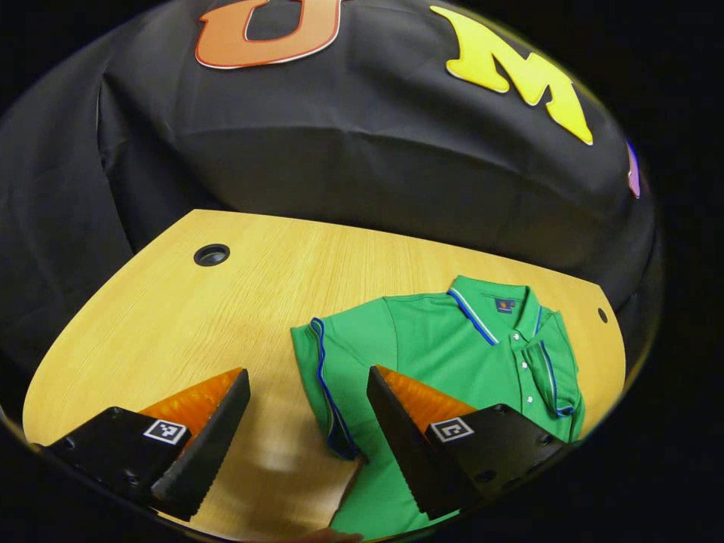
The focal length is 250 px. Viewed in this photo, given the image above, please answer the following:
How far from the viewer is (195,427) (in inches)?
2.42

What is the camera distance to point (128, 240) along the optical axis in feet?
1.205

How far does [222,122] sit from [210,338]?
36.7 cm

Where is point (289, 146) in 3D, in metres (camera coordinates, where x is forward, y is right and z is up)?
(0.307, -0.098, 0.216)

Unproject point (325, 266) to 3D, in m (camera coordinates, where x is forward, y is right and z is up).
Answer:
(0.303, -0.046, 0.007)

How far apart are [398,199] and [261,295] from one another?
0.864 ft

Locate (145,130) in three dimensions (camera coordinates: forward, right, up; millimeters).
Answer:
(239, -391, 323)

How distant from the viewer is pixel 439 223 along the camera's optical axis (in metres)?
0.392

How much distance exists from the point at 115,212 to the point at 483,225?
0.754 m

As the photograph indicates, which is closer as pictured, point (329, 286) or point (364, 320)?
point (364, 320)

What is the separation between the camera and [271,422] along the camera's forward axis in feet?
0.450

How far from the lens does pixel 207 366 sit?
15.8 cm

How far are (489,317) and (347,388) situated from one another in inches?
7.85

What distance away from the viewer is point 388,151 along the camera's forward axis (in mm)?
314

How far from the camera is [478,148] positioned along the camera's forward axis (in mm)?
294

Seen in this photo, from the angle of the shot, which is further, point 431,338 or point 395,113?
point 395,113

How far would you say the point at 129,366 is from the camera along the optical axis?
0.401 ft

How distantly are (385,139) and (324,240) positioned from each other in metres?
0.197

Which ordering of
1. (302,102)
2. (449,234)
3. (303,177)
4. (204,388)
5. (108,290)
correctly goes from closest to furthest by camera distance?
1. (204,388)
2. (108,290)
3. (302,102)
4. (303,177)
5. (449,234)

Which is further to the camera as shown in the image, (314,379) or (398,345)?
(398,345)

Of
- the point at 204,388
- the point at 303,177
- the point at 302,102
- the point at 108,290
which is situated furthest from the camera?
the point at 303,177

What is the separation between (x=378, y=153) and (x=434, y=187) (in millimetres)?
104

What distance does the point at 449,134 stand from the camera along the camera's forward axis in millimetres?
288
